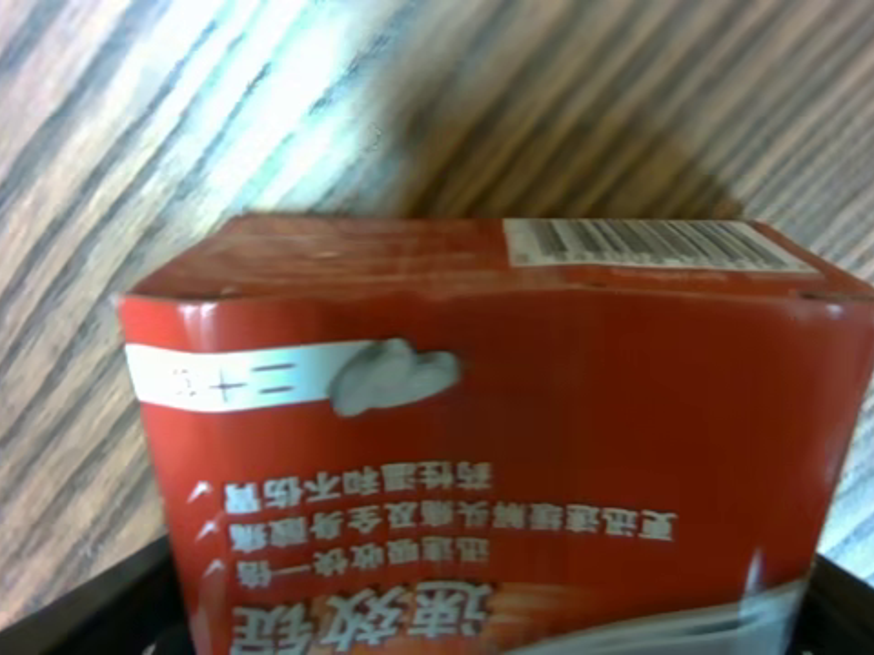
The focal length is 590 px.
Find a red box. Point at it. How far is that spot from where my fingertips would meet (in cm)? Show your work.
Where the fingertips would meet: pixel (468, 541), depth ≈ 9.5 cm
Red box: pixel (501, 419), depth ≈ 5.7 cm
Forward = object depth - fingertip depth = 5.7 - 9.5 = -3.8 cm
Right of the fingertips ≈ 0.3 cm
Down from the fingertips ≈ -2.6 cm
Straight-line distance = sqrt(forward^2 + right^2 + down^2) = sqrt((-3.8)^2 + 0.3^2 + (-2.6)^2) = 4.6 cm
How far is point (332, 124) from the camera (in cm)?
7.6
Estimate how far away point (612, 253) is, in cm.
6.2
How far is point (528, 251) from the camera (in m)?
0.063
